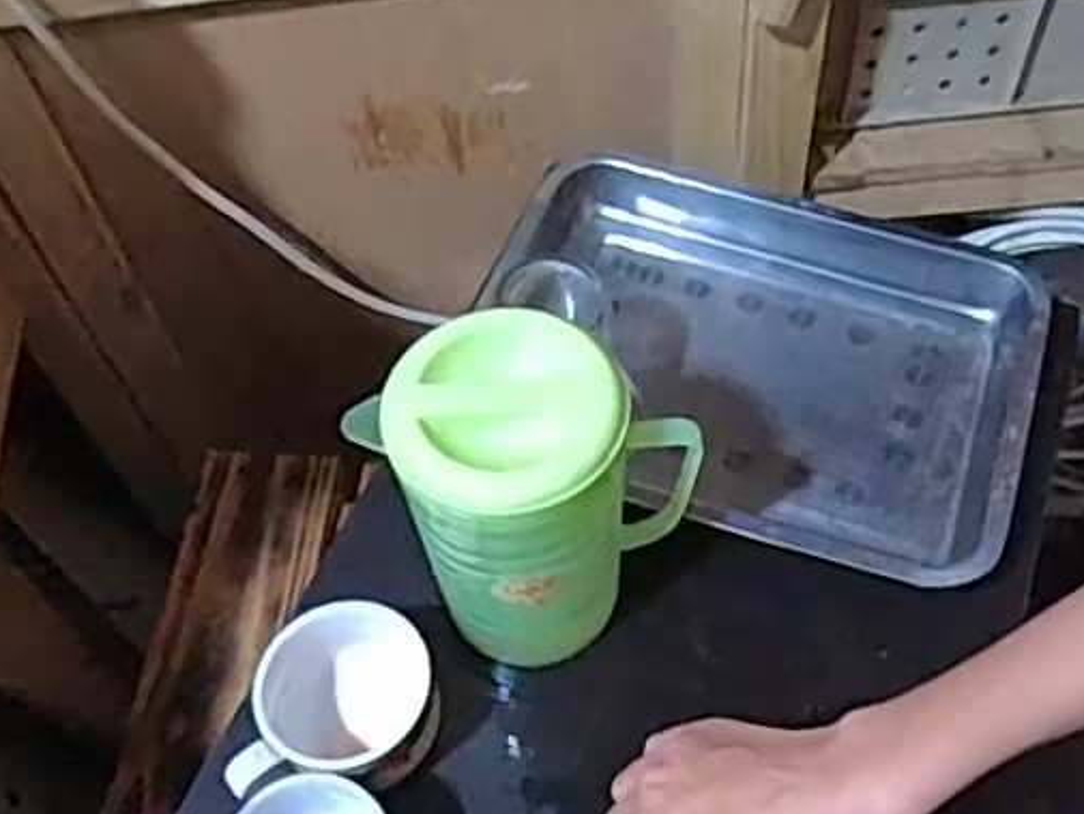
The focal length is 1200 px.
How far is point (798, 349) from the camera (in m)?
0.75
